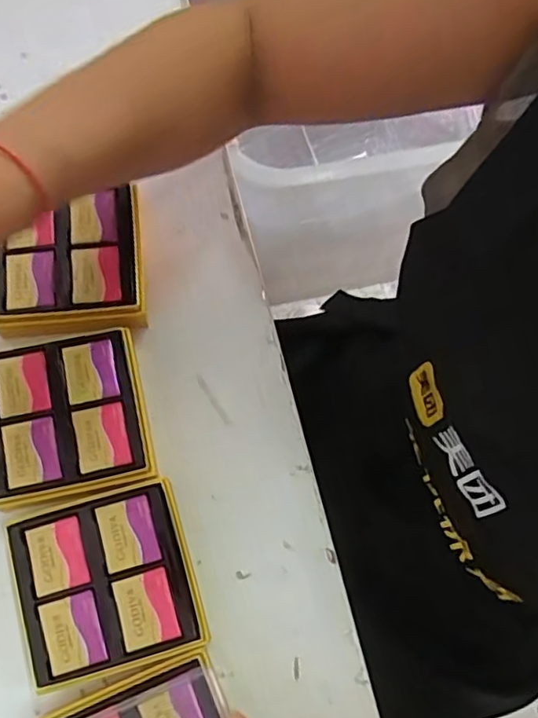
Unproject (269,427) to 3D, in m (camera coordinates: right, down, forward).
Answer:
(0.000, 0.047, 0.386)

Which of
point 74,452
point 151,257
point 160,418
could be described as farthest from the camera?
point 151,257

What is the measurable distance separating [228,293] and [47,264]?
0.122 metres

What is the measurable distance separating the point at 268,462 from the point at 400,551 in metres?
0.170

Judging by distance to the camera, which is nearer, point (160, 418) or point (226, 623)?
point (226, 623)

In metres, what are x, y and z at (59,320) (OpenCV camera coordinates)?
(-0.136, -0.023, 0.381)

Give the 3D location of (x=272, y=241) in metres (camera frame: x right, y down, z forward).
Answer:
(0.003, -0.147, 0.784)

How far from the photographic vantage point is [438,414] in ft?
1.071

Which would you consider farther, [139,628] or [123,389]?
[123,389]

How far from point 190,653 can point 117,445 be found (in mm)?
126

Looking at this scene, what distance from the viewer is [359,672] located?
0.337 m

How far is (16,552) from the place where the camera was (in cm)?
32.4

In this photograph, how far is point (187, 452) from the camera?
1.232ft

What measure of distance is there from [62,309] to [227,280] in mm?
116

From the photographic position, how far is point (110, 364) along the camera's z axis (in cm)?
36.7

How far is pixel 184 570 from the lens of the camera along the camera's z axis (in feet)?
1.089

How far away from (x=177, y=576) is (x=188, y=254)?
0.740 feet

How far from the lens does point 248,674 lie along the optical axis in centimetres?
33.1

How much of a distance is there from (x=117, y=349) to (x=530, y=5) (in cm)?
28.3

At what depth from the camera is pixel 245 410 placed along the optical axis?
0.390 m

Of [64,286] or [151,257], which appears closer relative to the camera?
[64,286]

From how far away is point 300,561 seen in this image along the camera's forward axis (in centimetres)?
35.7

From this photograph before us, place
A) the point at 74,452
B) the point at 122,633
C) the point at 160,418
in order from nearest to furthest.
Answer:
the point at 122,633, the point at 74,452, the point at 160,418
